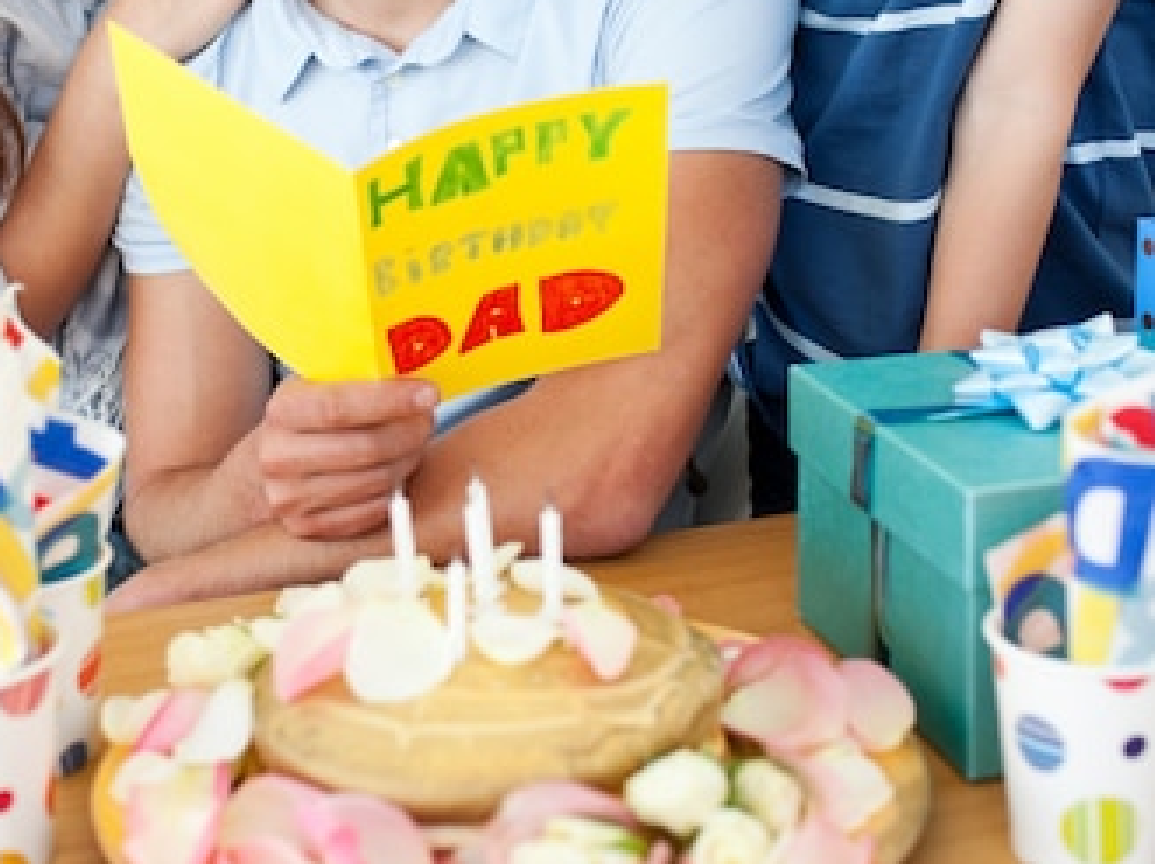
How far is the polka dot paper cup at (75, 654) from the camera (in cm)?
95.6
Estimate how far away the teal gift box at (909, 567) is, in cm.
98.3
